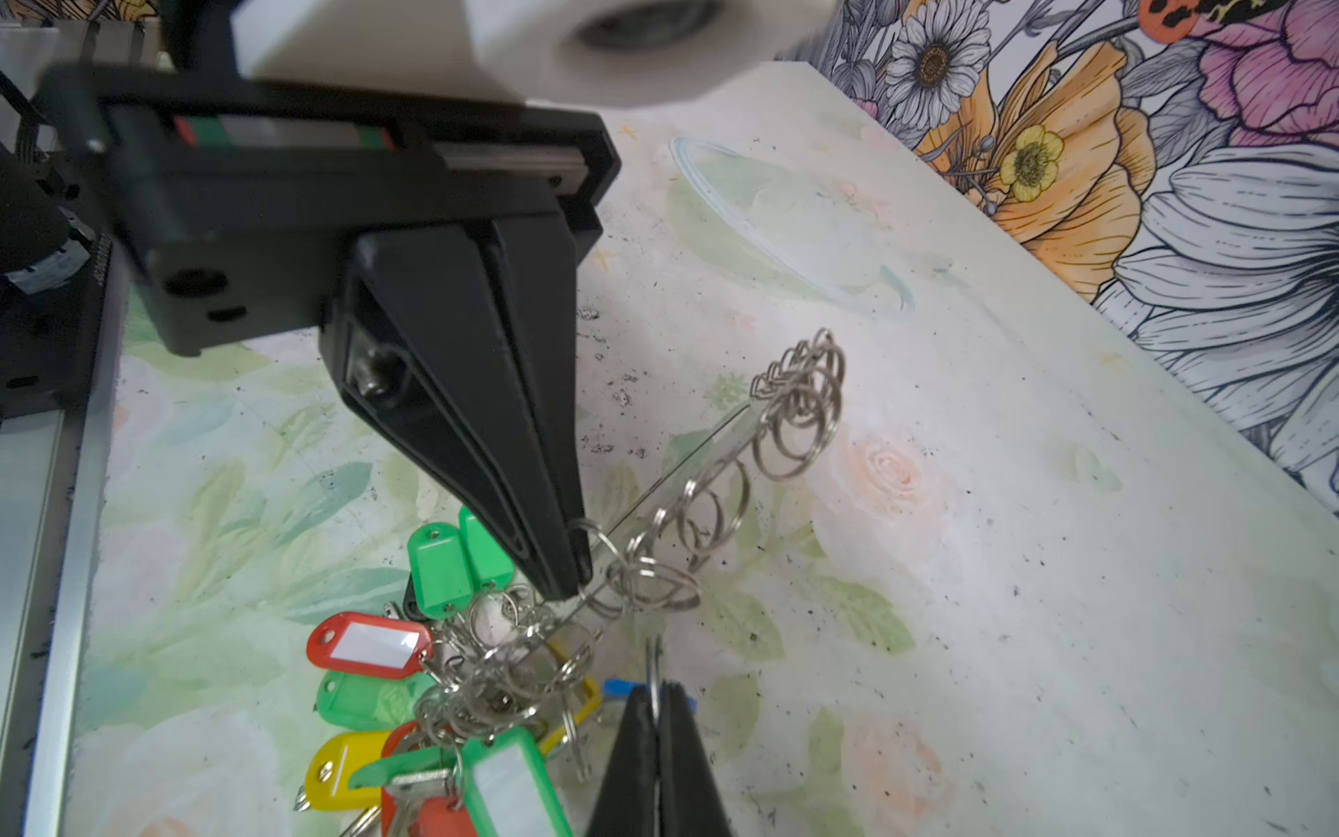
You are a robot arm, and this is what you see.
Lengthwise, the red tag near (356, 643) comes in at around 4 cm.
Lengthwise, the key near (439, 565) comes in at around 4 cm.
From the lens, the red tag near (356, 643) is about 19 cm away.
